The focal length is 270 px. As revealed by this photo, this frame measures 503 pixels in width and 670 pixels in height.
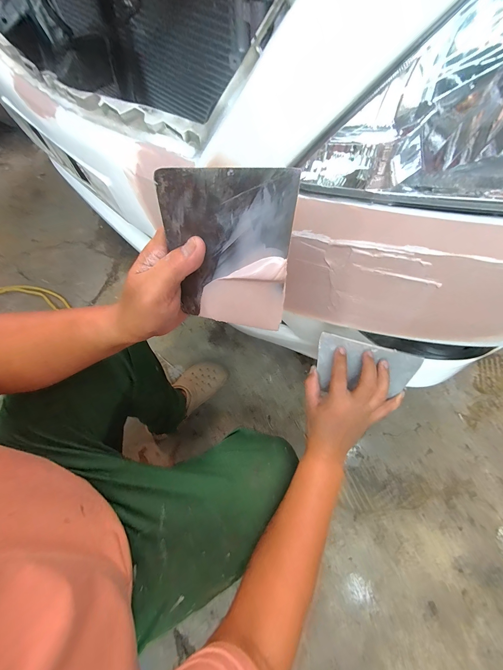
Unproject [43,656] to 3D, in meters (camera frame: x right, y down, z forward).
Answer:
(-0.142, 0.220, 0.183)

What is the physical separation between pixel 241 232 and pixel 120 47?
21.53 inches

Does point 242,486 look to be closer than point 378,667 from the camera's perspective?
Yes

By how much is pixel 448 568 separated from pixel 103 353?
0.932 metres

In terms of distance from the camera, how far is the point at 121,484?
403 mm

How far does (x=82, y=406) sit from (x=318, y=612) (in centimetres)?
73.6

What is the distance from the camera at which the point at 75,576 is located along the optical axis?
0.240 metres

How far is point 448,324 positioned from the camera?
1.116 feet

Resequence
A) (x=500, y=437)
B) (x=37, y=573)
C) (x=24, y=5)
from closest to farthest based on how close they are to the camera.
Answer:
(x=37, y=573)
(x=24, y=5)
(x=500, y=437)

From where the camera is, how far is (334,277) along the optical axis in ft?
1.076

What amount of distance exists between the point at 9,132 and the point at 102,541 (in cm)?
193.4

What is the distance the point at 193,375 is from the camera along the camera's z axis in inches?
33.02

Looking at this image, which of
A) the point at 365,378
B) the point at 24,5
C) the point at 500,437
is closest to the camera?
the point at 365,378

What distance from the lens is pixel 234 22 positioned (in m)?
0.354

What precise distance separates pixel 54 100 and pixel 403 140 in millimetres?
538

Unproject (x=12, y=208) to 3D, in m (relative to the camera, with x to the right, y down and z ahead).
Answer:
(-1.096, -0.583, 1.226)

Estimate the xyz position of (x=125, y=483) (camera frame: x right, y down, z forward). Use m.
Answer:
(-0.191, 0.224, 0.403)

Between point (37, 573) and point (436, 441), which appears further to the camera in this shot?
point (436, 441)

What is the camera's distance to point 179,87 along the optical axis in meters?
0.490

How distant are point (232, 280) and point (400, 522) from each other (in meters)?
0.821

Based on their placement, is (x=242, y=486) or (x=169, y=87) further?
(x=169, y=87)

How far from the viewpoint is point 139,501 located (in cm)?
40.3

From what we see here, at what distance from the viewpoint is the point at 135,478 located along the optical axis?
408 millimetres
